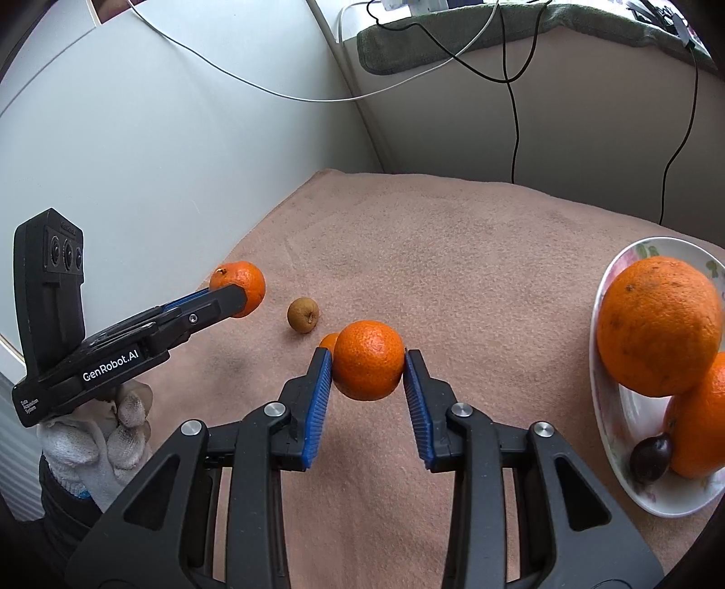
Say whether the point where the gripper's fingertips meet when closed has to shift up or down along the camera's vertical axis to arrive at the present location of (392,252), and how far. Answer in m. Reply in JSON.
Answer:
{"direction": "up", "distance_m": 0.066}

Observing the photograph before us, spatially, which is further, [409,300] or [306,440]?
[409,300]

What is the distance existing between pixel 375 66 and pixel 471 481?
1.543 ft

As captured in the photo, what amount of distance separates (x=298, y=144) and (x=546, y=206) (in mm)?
334

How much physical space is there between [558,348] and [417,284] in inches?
4.42

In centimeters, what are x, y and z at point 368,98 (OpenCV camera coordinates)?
(0.7, -31.8, 39.5)

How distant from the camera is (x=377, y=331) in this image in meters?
0.117

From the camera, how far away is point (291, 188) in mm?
379

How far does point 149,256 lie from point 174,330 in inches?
7.96

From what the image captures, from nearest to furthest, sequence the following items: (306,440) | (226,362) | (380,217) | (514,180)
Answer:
(306,440)
(226,362)
(380,217)
(514,180)

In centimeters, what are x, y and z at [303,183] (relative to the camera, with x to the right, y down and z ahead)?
(-9.1, -15.4, 39.3)

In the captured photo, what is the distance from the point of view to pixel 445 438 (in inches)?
2.70

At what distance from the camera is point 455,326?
0.173 meters

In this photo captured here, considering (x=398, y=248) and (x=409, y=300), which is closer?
(x=409, y=300)

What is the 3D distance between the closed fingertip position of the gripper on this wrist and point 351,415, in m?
0.053

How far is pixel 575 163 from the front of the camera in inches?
10.35

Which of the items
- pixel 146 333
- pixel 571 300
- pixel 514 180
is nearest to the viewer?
pixel 146 333

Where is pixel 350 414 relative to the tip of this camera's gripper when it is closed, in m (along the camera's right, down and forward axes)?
(-0.010, 0.043, 0.031)

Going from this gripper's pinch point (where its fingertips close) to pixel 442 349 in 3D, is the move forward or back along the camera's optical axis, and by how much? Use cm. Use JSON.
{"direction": "forward", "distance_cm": 3.8}

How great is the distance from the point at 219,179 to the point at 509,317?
1.101ft

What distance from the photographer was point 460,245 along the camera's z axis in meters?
0.212

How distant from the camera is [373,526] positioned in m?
0.108

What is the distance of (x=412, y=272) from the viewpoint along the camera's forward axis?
0.215m

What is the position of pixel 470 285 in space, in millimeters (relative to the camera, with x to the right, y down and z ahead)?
(75, -1, 187)

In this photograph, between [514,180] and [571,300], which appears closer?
[571,300]

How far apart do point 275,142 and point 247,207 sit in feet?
0.326

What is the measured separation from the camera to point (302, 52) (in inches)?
11.98
